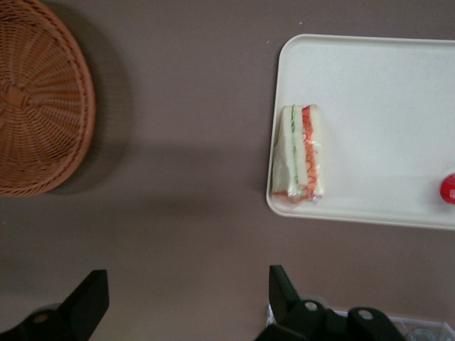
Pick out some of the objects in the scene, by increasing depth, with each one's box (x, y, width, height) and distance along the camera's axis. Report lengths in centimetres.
1. wrapped sandwich: [272, 104, 51, 99], 37.9 cm
2. white tray: [267, 35, 188, 194], 39.8 cm
3. brown wicker basket: [0, 0, 95, 196], 42.4 cm

